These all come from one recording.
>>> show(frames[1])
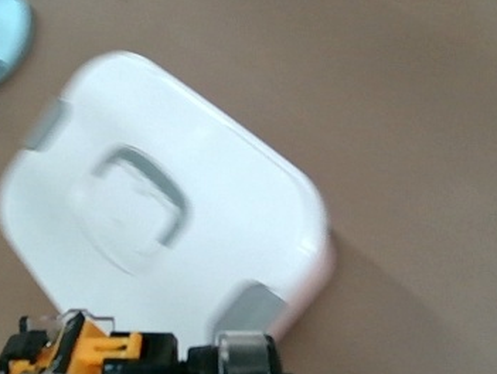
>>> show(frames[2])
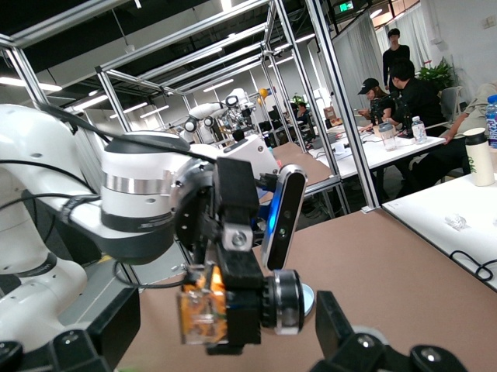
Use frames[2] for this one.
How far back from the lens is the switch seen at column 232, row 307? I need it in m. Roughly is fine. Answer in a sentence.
Relative to the camera, the switch seen at column 232, row 307 sits at a depth of 0.23m.
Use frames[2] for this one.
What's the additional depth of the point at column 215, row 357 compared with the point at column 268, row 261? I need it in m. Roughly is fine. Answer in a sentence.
How much farther the point at column 215, row 357 is than the point at column 268, row 261 from the camera: 0.48m.
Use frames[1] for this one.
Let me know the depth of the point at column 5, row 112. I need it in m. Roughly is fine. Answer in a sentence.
Measured from the camera, the point at column 5, row 112 is 0.84m away.
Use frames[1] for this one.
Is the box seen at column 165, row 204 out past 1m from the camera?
No.
